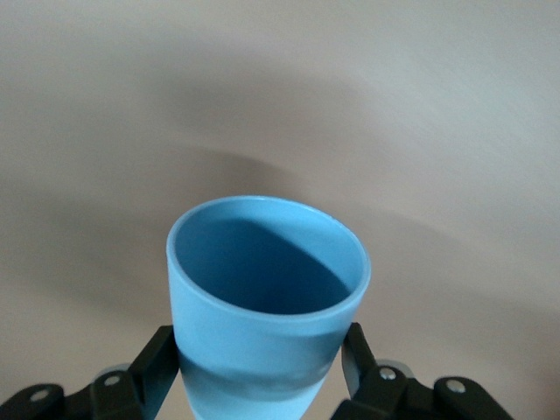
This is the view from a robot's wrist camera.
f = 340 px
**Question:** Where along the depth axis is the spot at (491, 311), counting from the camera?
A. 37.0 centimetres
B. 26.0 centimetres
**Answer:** B.

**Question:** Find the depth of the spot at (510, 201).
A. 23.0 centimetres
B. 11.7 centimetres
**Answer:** A.

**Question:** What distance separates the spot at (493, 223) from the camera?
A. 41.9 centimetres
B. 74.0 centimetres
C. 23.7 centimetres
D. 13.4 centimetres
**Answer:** C.

